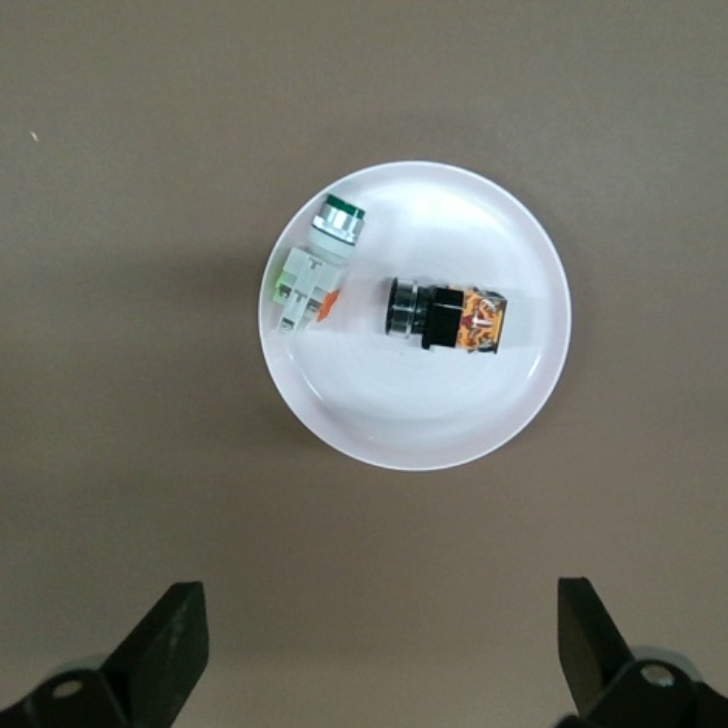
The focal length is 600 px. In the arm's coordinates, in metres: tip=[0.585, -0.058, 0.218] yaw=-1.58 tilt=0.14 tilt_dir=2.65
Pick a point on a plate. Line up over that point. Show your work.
Plate: pixel (418, 421)
Spot straight below the gripper: (422, 386)
Gap right in the picture ≈ -0.003 m
Gap up in the picture ≈ -0.024 m
Picture right, in the arm's axes = (cos(yaw), sin(yaw)) = (cos(-1.58), sin(-1.58)) = (-0.009, -1.000)
Picture up, in the arm's axes = (-sin(yaw), cos(yaw)) = (1.000, -0.009)
Move = gap right × picture right + gap up × picture up = -0.003 × (-0.009, -1.000) + (-0.024) × (1.000, -0.009) = (-0.024, 0.003) m
Goal = tip + move = (0.585, -0.058) + (-0.024, 0.003) = (0.561, -0.055) m
Distance to move = √((-0.024)² + 0.003²) = 0.024 m
Lined up to begin with (within 0.02 m)? 0.024 ≥ 0.02, so no
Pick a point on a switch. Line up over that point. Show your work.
Switch: pixel (317, 266)
Spot straight below the gripper: (422, 386)
Gap right in the picture ≈ -0.055 m
Gap up in the picture ≈ 0.076 m
Picture right, in the arm's axes = (cos(yaw), sin(yaw)) = (cos(-1.58), sin(-1.58)) = (-0.009, -1.000)
Picture up, in the arm's axes = (-sin(yaw), cos(yaw)) = (1.000, -0.009)
Move = gap right × picture right + gap up × picture up = -0.055 × (-0.009, -1.000) + 0.076 × (1.000, -0.009) = (0.076, 0.054) m
Goal = tip + move = (0.585, -0.058) + (0.076, 0.054) = (0.661, -0.004) m
Distance to move = √(0.076² + 0.054²) = 0.093 m
Lined up to begin with (within 0.02 m)? 0.093 ≥ 0.02, so no
